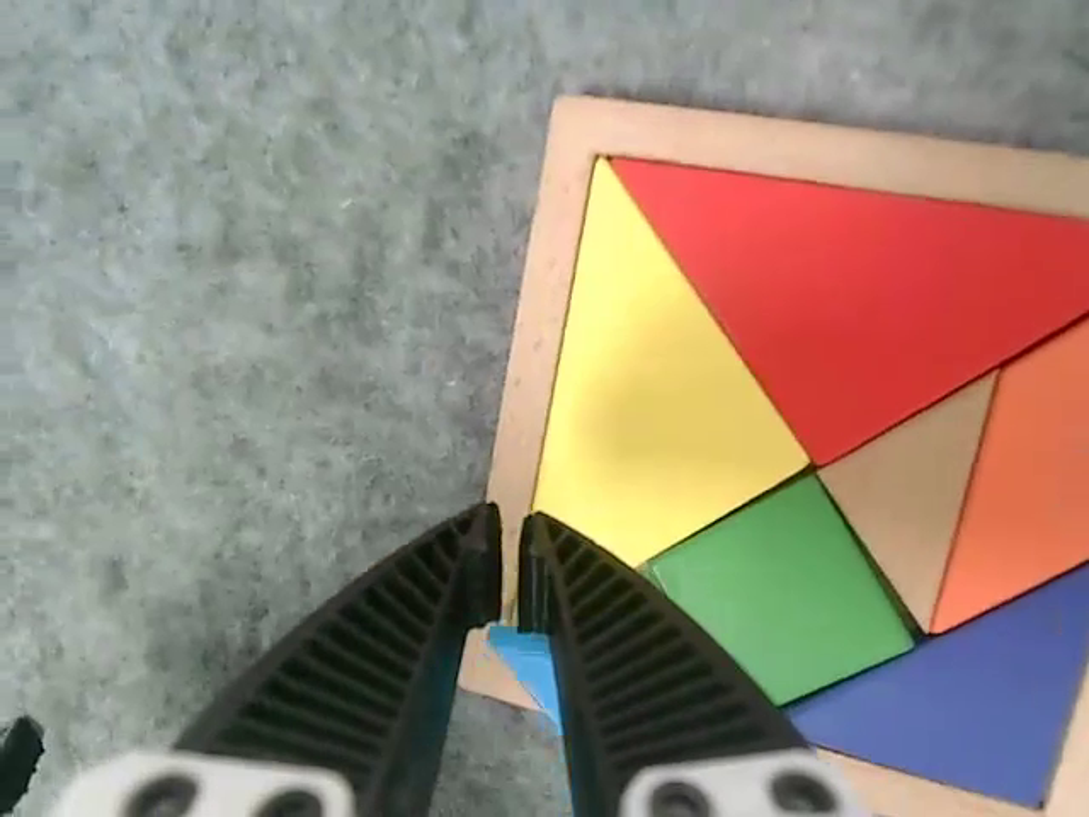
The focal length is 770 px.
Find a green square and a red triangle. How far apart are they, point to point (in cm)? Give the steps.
Green square: pixel (776, 579), depth ≈ 15.1 cm
Red triangle: pixel (863, 302), depth ≈ 14.2 cm
Offset in the image plane ≈ 5.4 cm
Depth offset = 15.1 - 14.2 = 0.9 cm
Distance = sqrt(offset in the image plane^2 + depth offset^2) = sqrt(5.4^2 + 0.9^2) = 5.5 cm
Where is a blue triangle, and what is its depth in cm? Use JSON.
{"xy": [970, 710], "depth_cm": 14.3}
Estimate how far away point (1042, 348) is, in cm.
13.4
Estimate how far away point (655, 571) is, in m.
0.158
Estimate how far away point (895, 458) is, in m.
0.143
